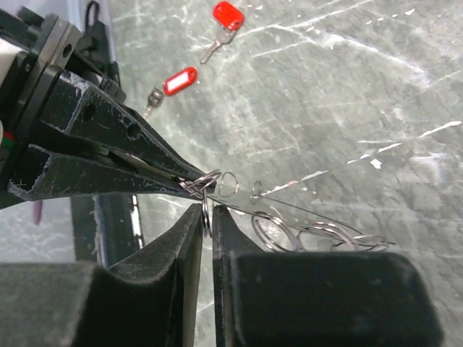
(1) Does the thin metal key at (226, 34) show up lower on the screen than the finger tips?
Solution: No.
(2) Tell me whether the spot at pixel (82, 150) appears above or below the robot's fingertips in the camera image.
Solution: In the camera image, the spot at pixel (82, 150) is above the robot's fingertips.
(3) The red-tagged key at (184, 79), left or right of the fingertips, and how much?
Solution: Maybe 0.038 m left.
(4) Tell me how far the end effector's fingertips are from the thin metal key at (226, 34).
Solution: 0.262 m away.
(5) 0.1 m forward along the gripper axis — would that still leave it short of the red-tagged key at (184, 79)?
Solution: Yes
